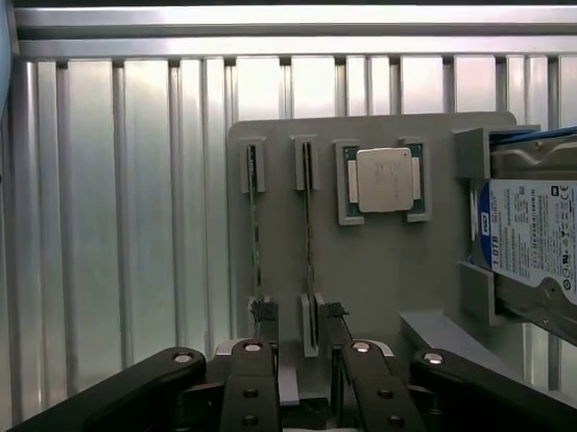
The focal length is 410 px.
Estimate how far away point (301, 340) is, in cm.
29.0
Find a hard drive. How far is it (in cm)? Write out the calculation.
Pixel: (546, 208)
Edges: (544, 133), (544, 328)
Size in the image = 328 - 133 = 195 px
Actual size ~ 10.3 cm
Distance = focal length * actual size / size in the image = 410 * 10.3 / 195 = 21.7 cm
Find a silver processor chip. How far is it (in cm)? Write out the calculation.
Pixel: (383, 168)
Edges: (383, 148), (386, 212)
Size in the image = sqrt((386 - 383)**2 + (212 - 148)**2) = 64 px
Actual size ~ 4.4 cm
Distance = focal length * actual size / size in the image = 410 * 4.4 / 64 = 28.2 cm
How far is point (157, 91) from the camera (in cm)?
29.3
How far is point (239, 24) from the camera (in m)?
0.293
